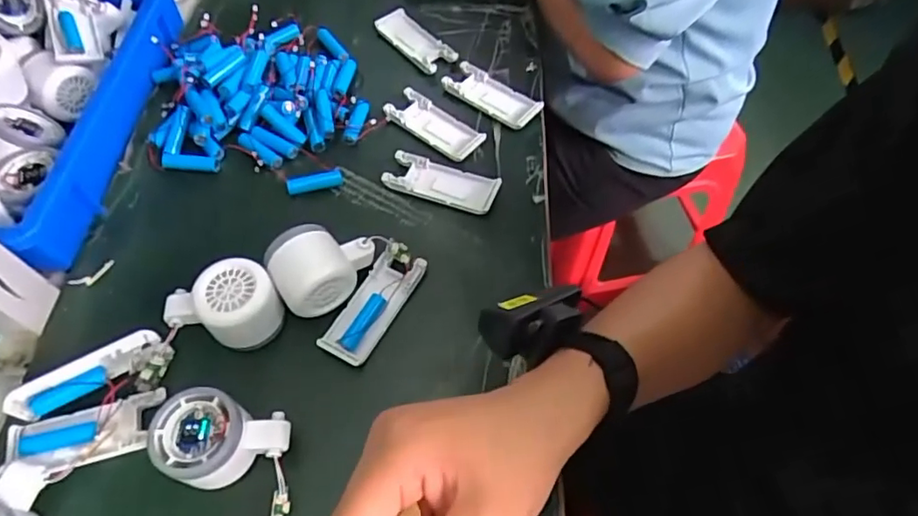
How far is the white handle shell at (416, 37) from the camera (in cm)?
61.4
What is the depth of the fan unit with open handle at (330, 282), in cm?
45.1
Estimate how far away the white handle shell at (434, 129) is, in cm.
55.6
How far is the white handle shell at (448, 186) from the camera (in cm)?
52.4
